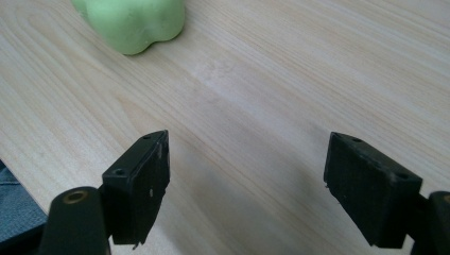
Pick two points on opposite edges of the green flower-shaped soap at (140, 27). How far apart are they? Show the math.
True size ≈ 5.0 cm
Edges: (91, 27), (182, 27)
Size in the image = 182 - 91 = 91 px
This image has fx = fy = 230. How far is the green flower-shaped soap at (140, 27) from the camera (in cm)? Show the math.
Distance from the camera = focal length · true size / size in the image = 230 · 5.0 / 91 = 12.6 cm
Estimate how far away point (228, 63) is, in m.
0.14
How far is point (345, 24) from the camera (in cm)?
14.8
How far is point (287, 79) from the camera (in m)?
0.14
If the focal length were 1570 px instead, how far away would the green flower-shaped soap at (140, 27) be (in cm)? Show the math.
Distance from the camera = focal length · true size / size in the image = 1570 · 5.0 / 91 = 86.3 cm
